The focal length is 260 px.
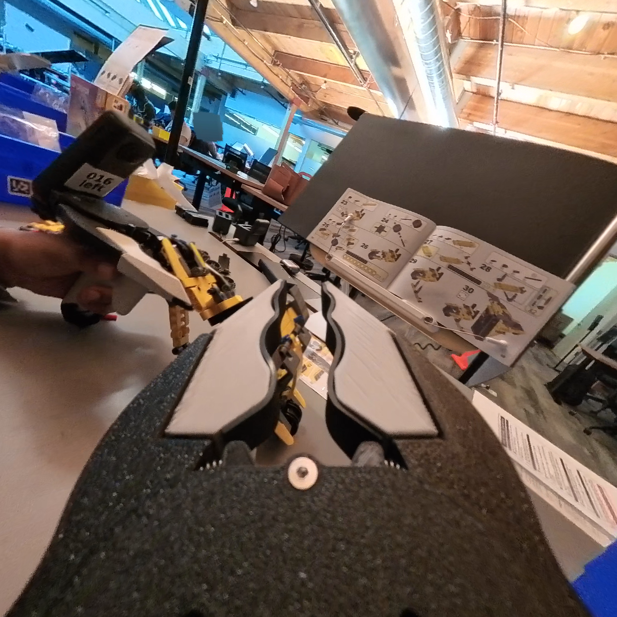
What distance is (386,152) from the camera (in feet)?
1.568

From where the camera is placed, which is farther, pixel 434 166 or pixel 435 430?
pixel 434 166

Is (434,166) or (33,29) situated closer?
(434,166)

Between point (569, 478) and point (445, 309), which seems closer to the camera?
point (445, 309)

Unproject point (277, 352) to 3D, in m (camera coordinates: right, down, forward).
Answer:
(-0.026, 0.036, 0.213)

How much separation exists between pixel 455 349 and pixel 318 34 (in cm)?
629.8

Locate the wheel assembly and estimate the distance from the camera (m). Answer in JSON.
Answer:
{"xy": [203, 287], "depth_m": 0.245}

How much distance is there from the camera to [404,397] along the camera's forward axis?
0.237ft

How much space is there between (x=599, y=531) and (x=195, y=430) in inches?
22.58

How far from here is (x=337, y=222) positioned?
478 millimetres

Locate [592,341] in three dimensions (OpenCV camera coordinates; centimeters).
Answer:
(473.6, 54.4, 431.8)

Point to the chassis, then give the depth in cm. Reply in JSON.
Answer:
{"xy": [290, 347], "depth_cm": 22.8}

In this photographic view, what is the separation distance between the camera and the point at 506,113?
412.1cm

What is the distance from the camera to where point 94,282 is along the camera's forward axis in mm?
249

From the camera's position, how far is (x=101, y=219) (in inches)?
8.88

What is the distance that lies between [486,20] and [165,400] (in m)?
4.967

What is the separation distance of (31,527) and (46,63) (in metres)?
2.528

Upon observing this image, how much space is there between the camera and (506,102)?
13.482 feet

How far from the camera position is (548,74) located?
9.981 feet
